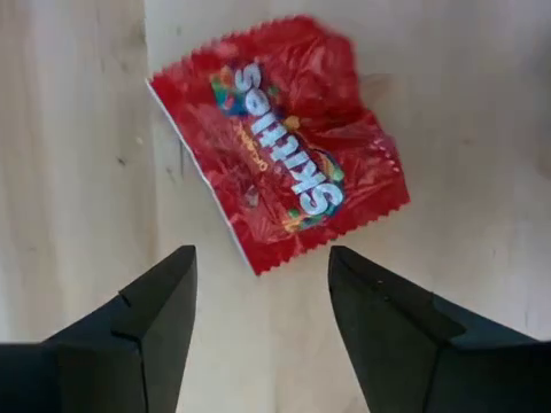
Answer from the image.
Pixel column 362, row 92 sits 138 millimetres from the camera.
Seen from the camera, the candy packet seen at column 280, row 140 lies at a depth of 130 millimetres.
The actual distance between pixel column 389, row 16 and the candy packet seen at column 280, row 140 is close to 58 millimetres.
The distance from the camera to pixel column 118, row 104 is 136 millimetres.
